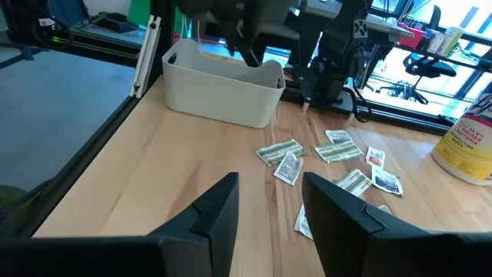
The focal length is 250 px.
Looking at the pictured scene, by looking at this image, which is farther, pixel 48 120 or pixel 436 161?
pixel 48 120

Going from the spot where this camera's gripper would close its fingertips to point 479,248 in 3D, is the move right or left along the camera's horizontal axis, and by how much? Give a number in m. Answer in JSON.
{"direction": "right", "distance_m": 0.022}

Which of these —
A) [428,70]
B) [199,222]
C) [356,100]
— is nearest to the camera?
[199,222]

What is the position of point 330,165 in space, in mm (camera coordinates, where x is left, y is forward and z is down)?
(-128, 399, 43)

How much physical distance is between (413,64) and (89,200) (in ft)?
11.31

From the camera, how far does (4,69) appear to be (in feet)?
5.94

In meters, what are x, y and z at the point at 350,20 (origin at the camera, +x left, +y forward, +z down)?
(-0.183, 0.454, -0.215)

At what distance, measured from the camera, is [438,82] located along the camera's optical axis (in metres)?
3.22

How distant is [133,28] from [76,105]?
1.57 m

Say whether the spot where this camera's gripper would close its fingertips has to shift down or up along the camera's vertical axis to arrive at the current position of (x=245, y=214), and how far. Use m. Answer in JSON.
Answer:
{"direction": "down", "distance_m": 0.069}

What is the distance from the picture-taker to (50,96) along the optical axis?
1680 mm

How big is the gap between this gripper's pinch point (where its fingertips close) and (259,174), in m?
0.24

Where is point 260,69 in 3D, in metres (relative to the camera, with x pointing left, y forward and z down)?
(-0.022, 0.506, -0.140)

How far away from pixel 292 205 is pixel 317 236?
235mm

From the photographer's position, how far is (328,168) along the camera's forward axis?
15.38 inches

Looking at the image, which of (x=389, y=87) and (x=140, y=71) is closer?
(x=140, y=71)

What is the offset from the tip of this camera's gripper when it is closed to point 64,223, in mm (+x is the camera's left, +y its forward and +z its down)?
(185, 123, 61)

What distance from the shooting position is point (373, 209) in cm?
7.0

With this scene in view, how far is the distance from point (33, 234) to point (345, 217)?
0.899 feet

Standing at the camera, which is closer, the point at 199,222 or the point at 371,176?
the point at 199,222

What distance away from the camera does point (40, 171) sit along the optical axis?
1.20 meters

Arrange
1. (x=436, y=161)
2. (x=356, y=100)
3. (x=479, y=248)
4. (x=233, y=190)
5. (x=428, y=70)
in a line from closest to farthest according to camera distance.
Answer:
1. (x=479, y=248)
2. (x=233, y=190)
3. (x=436, y=161)
4. (x=356, y=100)
5. (x=428, y=70)

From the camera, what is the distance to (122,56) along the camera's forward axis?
0.52m

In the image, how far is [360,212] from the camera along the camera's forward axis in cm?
6.9

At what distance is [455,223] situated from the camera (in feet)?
1.18

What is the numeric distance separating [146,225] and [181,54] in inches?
13.23

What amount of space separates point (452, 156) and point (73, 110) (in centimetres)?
193.1
